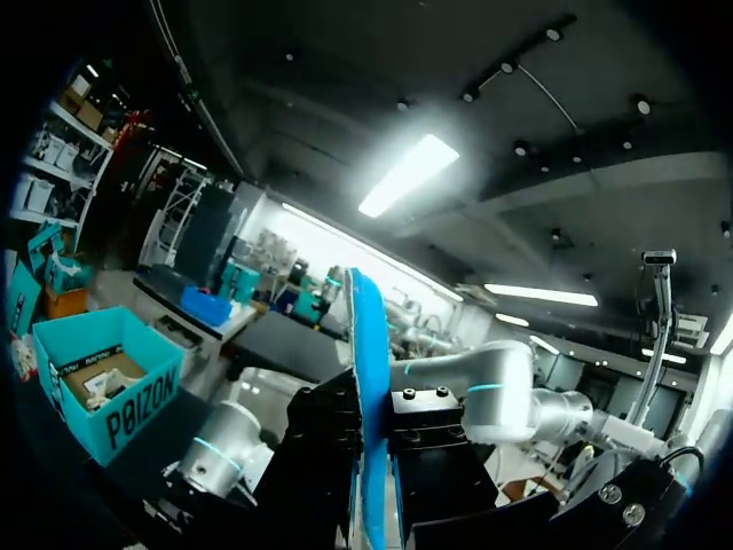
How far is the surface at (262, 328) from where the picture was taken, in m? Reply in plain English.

1.7 m or so.

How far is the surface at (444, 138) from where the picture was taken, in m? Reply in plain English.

2.1 m or so.

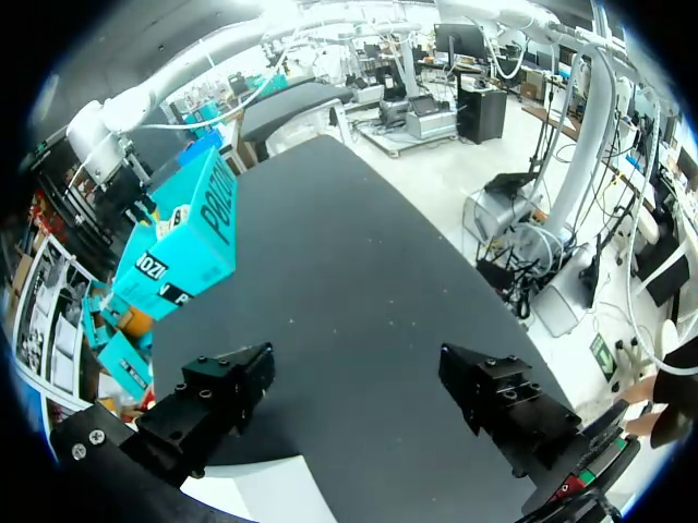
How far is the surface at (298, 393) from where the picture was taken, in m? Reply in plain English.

0.3 m or so.

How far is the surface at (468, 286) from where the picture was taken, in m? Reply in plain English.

0.3 m or so.

